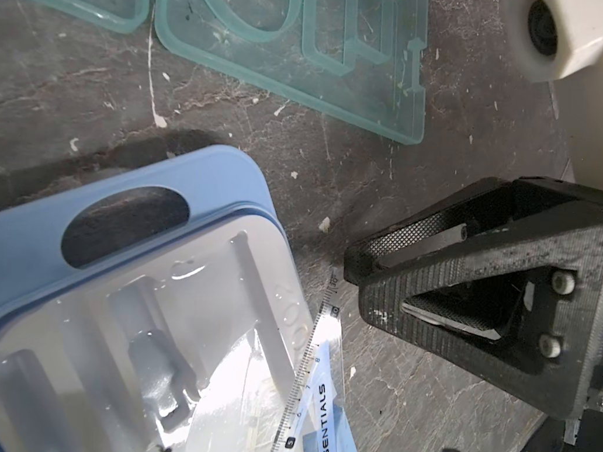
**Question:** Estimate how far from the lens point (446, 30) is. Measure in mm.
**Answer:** Roughly 262 millimeters.

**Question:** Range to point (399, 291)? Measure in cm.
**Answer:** Roughly 12.9 centimeters.

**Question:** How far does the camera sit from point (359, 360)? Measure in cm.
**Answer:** Roughly 19.7 centimeters.

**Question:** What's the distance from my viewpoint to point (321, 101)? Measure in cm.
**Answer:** Roughly 18.5 centimeters.

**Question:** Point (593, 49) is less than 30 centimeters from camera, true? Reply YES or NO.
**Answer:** YES.

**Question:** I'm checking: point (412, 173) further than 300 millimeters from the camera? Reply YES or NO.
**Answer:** NO.

